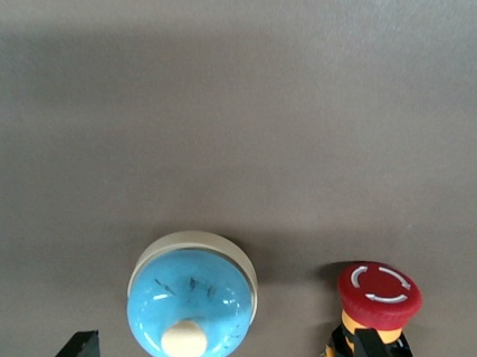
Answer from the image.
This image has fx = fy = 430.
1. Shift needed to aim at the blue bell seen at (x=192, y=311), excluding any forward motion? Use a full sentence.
The end effector points straight at the blue bell seen at (x=192, y=311) after shifting 1.6 cm to the left and 0.0 cm up.
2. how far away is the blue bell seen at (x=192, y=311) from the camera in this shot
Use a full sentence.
The distance between the camera and the blue bell seen at (x=192, y=311) comes out to 18.7 cm.
